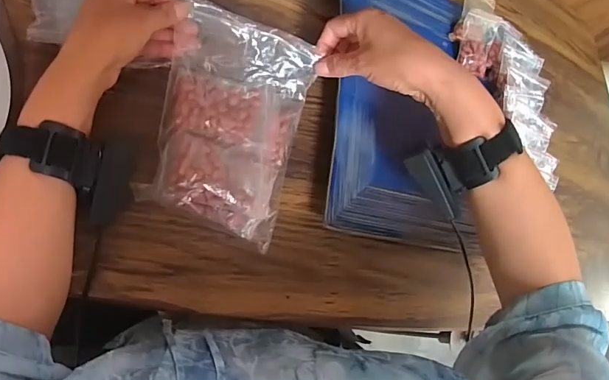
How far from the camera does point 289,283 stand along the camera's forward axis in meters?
0.394

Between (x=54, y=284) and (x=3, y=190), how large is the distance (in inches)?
3.07

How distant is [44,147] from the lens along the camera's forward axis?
25.6 cm

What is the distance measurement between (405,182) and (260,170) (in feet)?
0.543

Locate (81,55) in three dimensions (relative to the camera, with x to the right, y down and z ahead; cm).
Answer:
(-14.8, -9.2, 27.1)

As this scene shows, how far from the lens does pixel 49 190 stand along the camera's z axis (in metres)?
0.272

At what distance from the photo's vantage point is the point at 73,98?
0.886 feet

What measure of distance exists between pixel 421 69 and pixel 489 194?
0.366ft

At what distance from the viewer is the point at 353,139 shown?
0.424m

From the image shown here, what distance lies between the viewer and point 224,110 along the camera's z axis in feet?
1.196

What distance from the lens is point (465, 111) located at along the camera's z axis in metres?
0.329

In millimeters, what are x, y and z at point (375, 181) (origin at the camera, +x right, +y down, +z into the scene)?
(69, -8, 437)

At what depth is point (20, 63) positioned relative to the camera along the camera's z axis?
30.5cm

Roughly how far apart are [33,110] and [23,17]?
5.10 inches

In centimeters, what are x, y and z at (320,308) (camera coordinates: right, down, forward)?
(1.7, 10.7, 40.2)

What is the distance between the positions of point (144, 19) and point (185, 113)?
0.083m

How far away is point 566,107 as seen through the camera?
0.652 metres

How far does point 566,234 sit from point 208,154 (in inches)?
12.02
